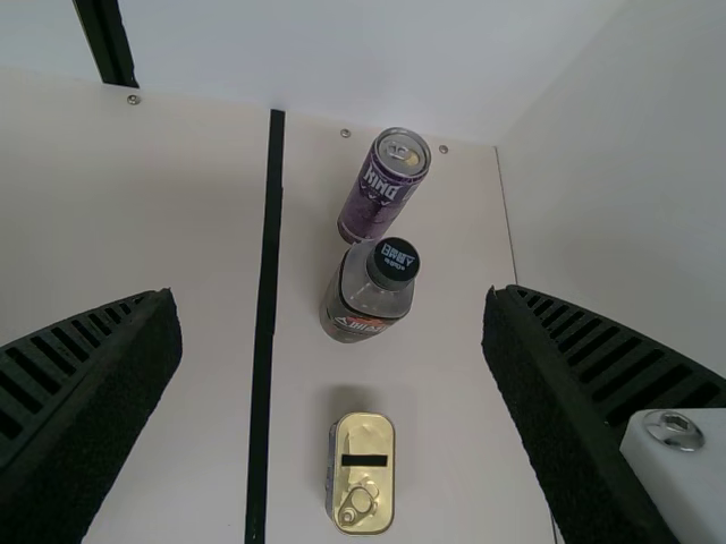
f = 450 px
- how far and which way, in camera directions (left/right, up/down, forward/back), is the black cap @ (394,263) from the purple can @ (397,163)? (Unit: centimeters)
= 0.7 to the left / 9.1 down / 5.5 back
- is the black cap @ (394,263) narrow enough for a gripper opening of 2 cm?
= no
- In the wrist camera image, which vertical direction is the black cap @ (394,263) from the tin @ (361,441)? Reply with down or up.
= up
